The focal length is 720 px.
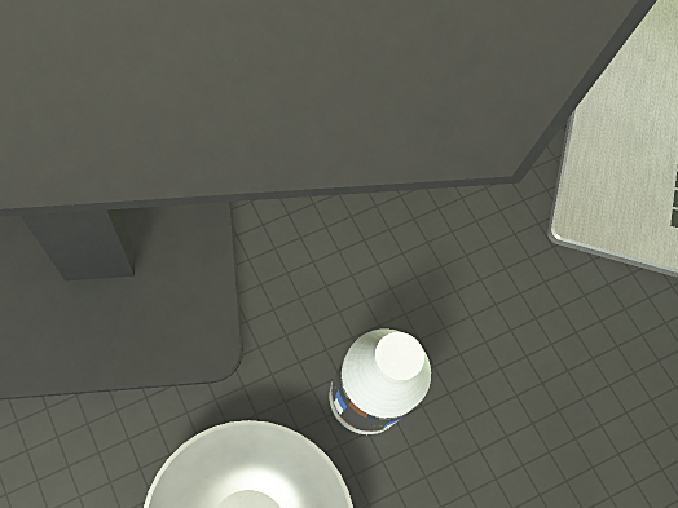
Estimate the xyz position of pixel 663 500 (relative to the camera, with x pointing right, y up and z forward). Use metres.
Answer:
(0.243, -0.187, 0.557)

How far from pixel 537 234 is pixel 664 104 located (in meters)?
0.18

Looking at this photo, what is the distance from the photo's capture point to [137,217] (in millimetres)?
583

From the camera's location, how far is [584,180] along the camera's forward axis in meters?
0.64

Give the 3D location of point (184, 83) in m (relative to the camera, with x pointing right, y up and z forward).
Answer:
(-0.071, 0.078, 0.327)

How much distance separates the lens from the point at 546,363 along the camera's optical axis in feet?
1.93

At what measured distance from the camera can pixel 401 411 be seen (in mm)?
466

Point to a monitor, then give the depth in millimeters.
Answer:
(164,89), 329 millimeters

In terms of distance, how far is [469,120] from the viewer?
39.2 cm

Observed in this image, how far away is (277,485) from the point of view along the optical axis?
1.706 feet

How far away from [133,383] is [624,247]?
415mm

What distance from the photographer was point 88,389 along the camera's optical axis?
1.725 ft

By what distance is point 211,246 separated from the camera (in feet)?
1.91

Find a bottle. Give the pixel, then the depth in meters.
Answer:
(379, 381), 0.451 meters
